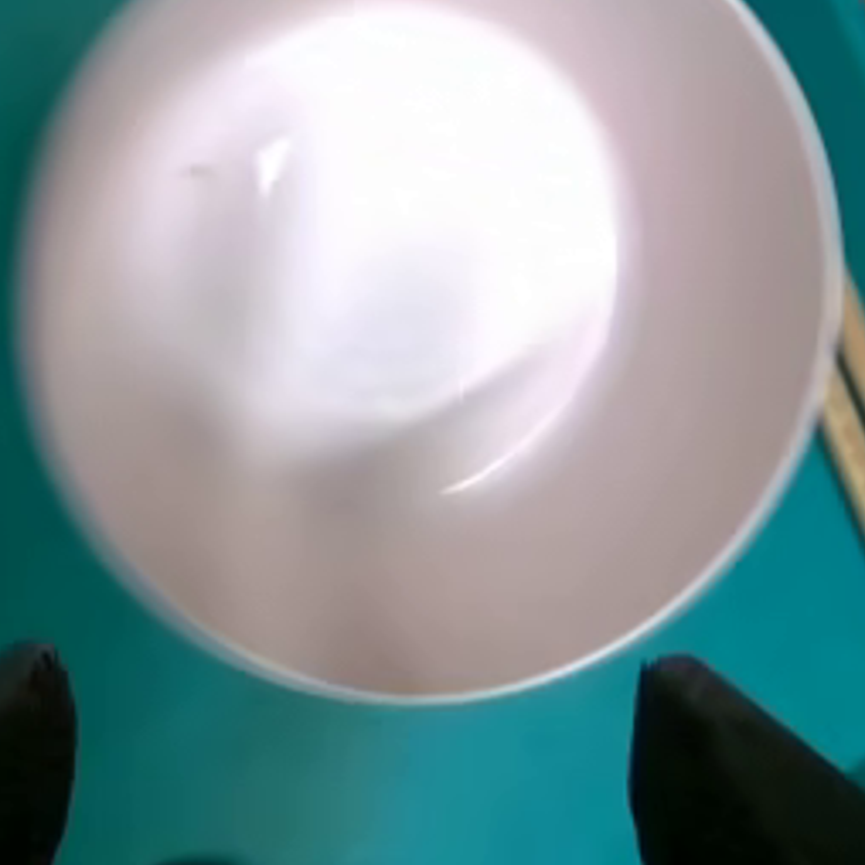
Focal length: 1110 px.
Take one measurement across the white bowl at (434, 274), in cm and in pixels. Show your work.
Physical size: about 12.7 cm
Edges: (25, 282), (839, 282)
Size in pixels = 839 - 25 = 814 px
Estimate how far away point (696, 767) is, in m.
0.079
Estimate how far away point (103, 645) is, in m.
0.203
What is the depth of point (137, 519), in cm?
18.1
